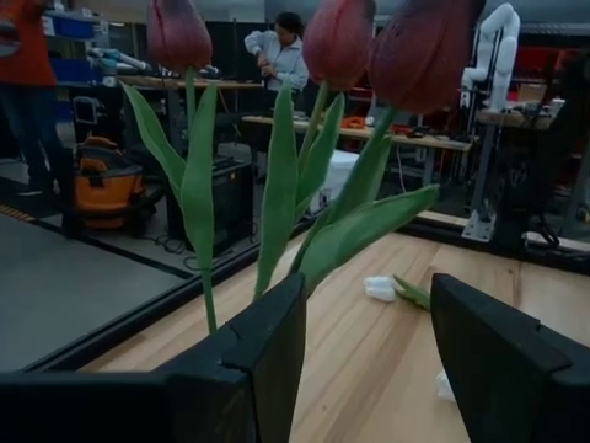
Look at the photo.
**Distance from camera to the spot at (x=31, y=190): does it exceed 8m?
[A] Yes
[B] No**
[B]

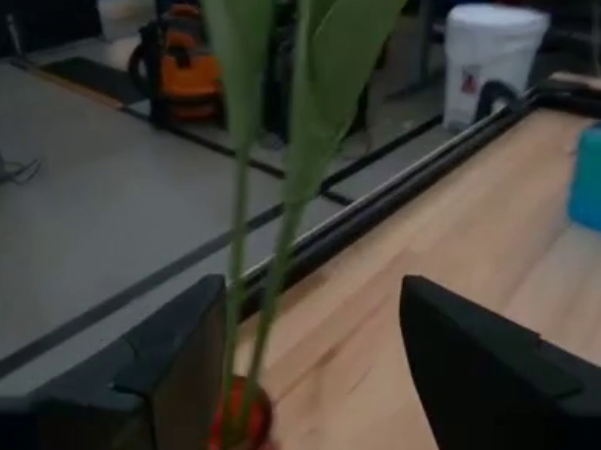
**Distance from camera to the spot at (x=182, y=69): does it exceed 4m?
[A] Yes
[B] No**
[B]

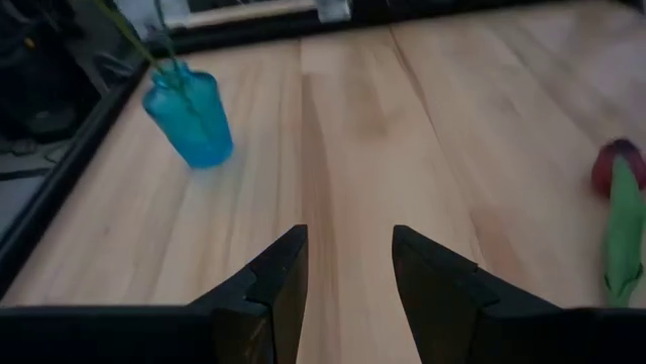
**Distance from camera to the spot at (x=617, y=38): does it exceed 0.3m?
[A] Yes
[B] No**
[A]

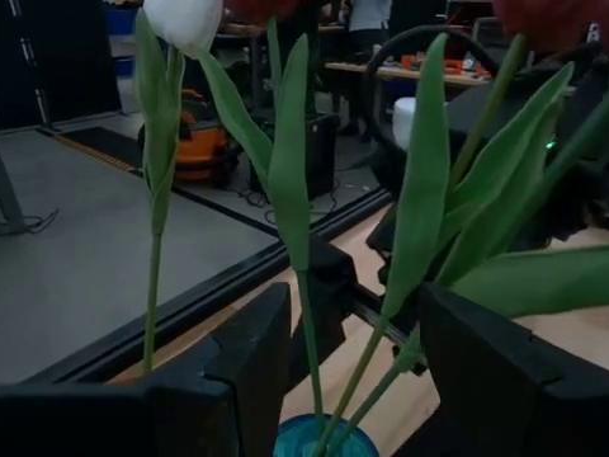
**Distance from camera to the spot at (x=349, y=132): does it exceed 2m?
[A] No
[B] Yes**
[B]

